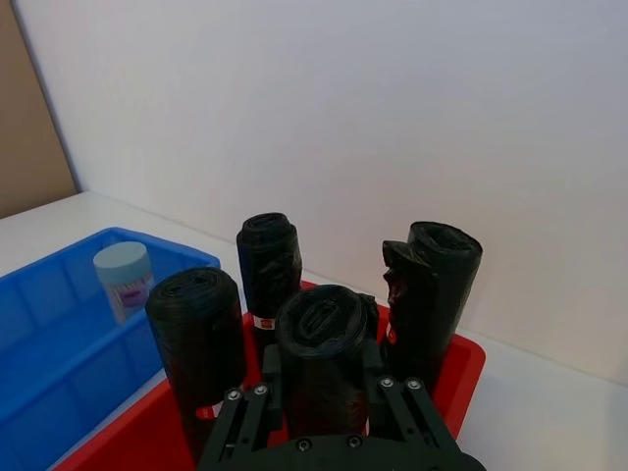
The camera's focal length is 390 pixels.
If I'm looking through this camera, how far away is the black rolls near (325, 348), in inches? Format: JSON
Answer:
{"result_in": 5.7}
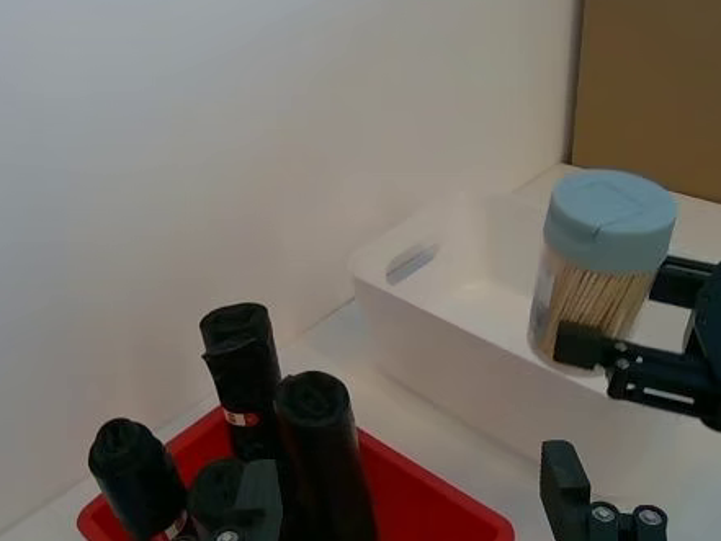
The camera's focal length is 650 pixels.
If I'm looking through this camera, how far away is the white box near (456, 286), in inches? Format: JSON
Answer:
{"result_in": 27.1}
